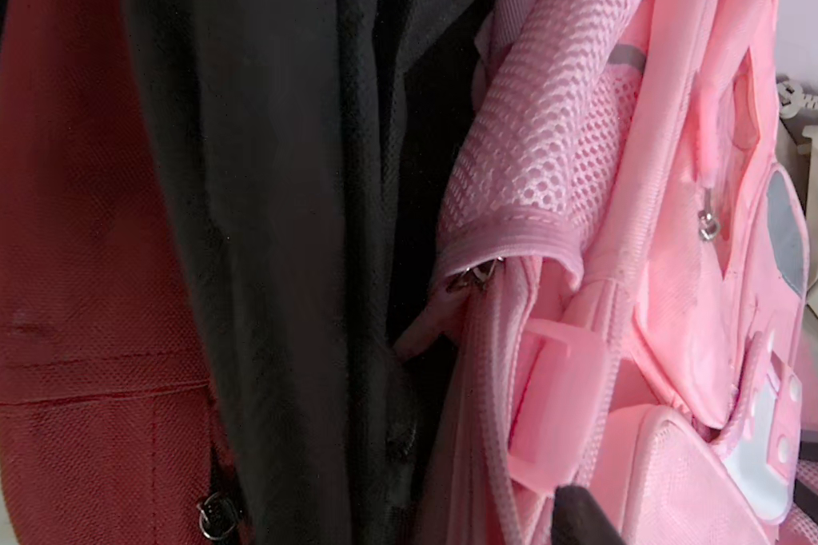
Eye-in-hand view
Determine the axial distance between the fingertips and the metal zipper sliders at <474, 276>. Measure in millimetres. 37
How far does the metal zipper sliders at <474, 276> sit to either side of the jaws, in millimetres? right 11
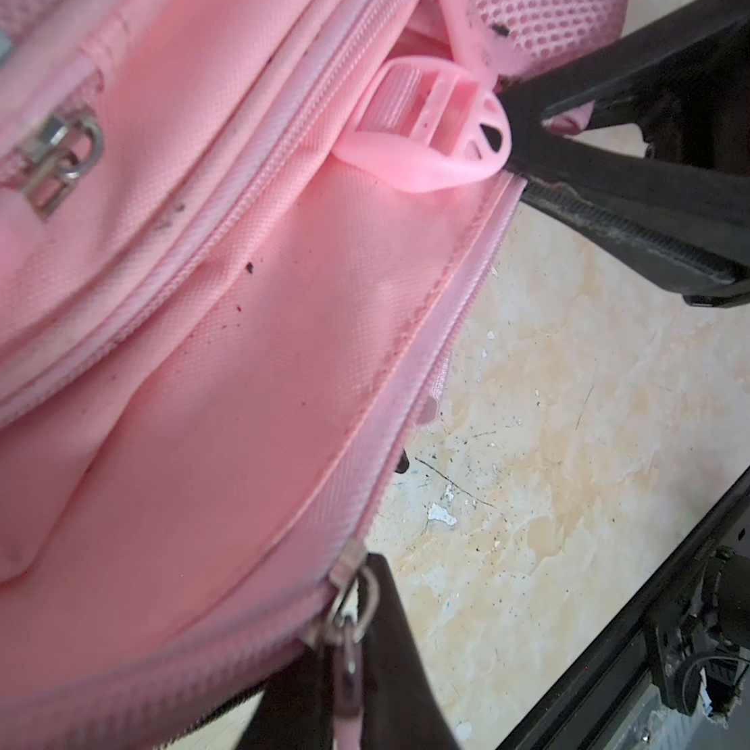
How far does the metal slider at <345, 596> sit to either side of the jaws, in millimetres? right 1
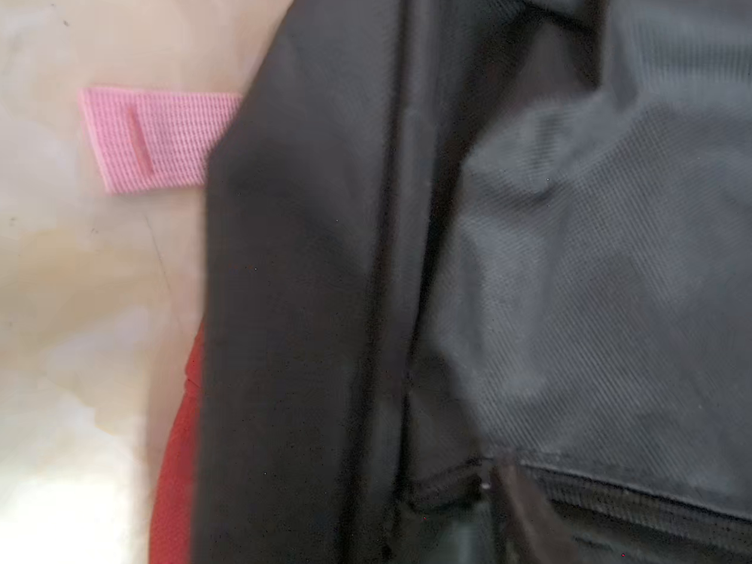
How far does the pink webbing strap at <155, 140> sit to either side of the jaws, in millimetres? left 71
